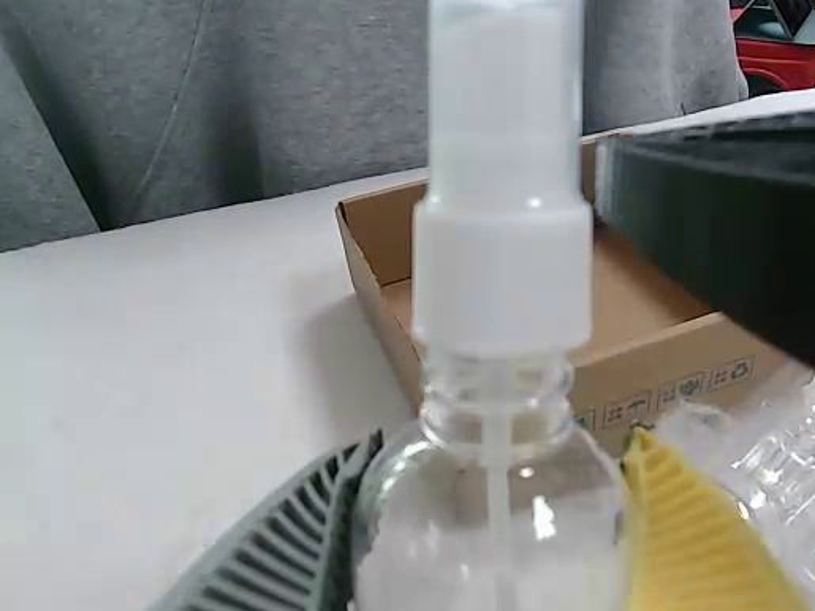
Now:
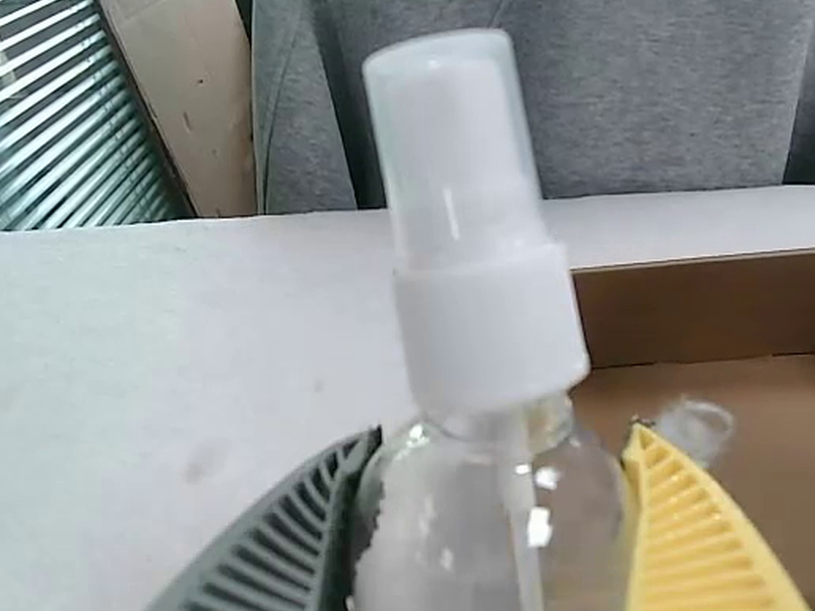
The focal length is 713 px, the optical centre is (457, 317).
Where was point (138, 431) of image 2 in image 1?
out of view
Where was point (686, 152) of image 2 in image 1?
[417, 129]
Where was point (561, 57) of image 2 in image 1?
[275, 50]
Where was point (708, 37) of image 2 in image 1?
[412, 17]
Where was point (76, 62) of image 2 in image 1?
out of view
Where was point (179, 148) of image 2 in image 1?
out of view
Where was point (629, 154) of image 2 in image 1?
[364, 138]
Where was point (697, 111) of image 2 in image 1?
[418, 89]
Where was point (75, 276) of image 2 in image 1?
out of view
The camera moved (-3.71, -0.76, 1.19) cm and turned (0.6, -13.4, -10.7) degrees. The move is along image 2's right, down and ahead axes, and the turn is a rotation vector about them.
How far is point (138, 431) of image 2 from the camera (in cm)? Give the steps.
Same point in image 1: out of view, so can't triangulate
Depth by eye ~ 30.6 cm
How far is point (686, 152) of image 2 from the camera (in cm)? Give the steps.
Same point in image 1: (417, 129)
Lens distortion: small
Corrected for the turn = (417, 129) rotated by (-0.6, 13.4, 10.7) degrees = (620, 145)
Parallax in x = 620 - 686 = -66 px
Pixels from centre = 620 - 457 = 163 px
Depth = (focal length * move right - pixels from centre * move ahead) / parallax = (713 * (-3.71) - 163 * 1.19) / (-66) = (-2645.23 - 193.97) / (-66) = -2839.2 / (-66) = 43.0 cm
